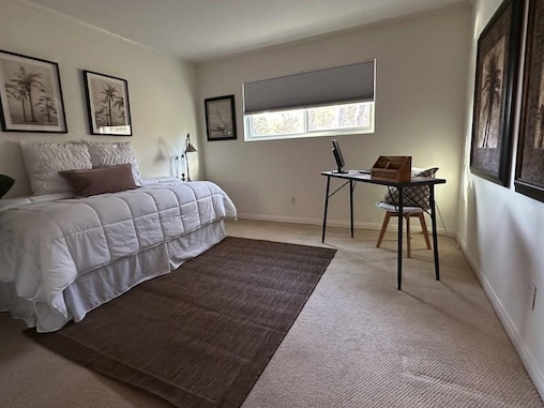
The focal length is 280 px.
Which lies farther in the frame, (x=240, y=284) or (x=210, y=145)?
(x=210, y=145)

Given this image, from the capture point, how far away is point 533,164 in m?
1.30

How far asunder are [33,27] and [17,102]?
71 centimetres

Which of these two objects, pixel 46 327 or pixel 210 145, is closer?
pixel 46 327

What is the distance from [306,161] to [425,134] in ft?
4.59

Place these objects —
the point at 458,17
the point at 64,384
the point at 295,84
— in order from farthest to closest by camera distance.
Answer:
1. the point at 295,84
2. the point at 458,17
3. the point at 64,384

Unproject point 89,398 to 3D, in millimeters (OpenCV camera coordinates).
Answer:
(-808, 859, 1224)

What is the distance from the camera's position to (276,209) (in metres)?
4.08

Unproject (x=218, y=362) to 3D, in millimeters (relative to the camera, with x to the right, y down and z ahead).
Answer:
(-272, 800, 1421)

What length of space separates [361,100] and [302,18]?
3.67 ft

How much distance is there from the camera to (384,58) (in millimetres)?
3124

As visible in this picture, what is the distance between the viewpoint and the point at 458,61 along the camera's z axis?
2886mm

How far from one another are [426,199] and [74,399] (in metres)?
2.71

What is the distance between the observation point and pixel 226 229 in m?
3.70

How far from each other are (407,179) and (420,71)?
5.71 feet

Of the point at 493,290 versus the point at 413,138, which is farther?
the point at 413,138

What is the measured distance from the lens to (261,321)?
175cm

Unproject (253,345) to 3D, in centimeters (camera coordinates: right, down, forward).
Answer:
(-11, 77, 154)

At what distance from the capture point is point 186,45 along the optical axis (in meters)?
3.45

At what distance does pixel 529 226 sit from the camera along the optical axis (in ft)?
4.63

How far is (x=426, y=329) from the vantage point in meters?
1.64

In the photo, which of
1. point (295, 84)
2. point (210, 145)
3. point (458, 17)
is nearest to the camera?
point (458, 17)

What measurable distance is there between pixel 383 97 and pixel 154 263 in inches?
118
